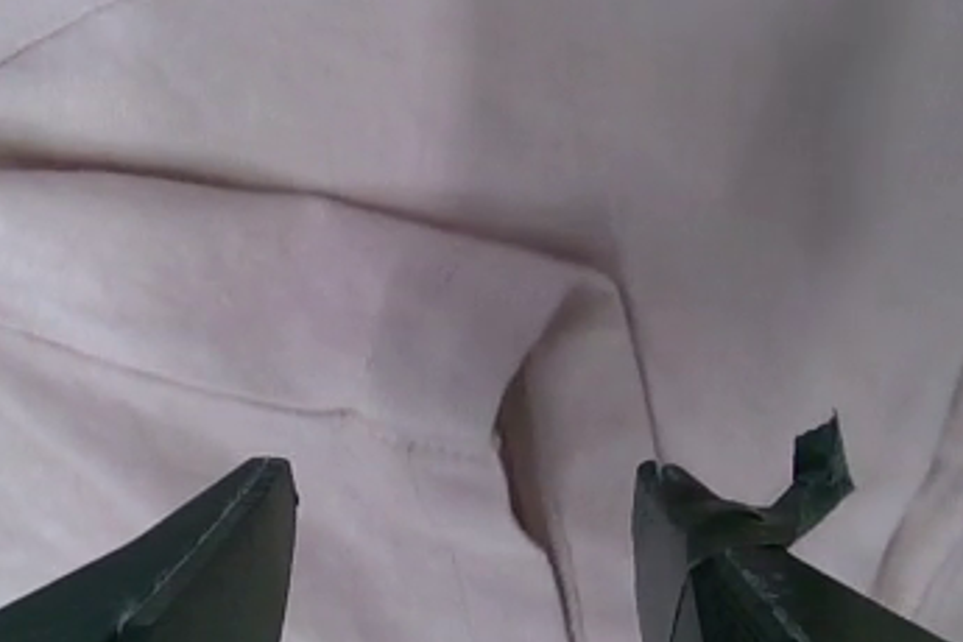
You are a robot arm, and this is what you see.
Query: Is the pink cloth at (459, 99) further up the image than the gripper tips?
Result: Yes
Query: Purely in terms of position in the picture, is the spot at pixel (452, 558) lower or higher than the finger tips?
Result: Lower
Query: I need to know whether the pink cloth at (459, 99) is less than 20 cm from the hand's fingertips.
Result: Yes
